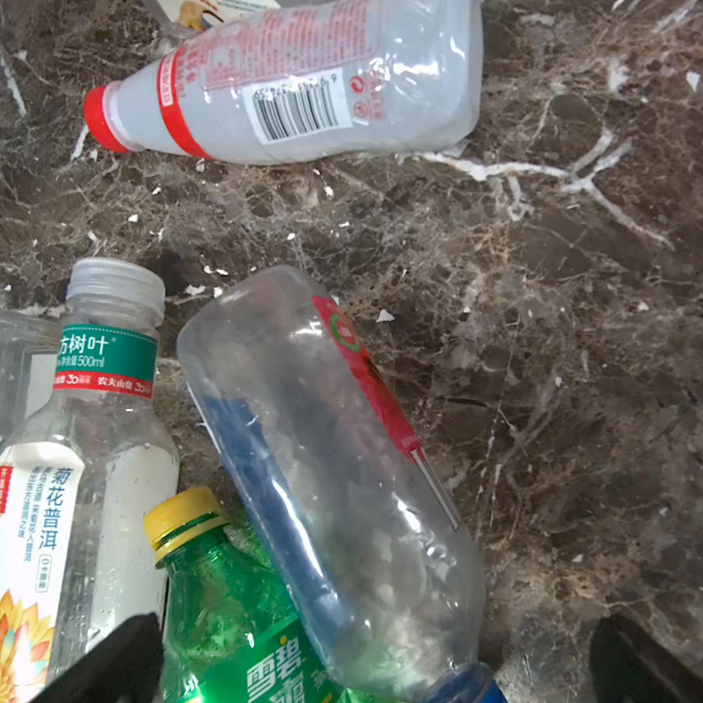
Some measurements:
**In this image, how far are the gripper's fingertips from the blue-capped bottle at pixel x=328, y=475? A rough figure will do. Say it as you would aloud.**
Two inches.

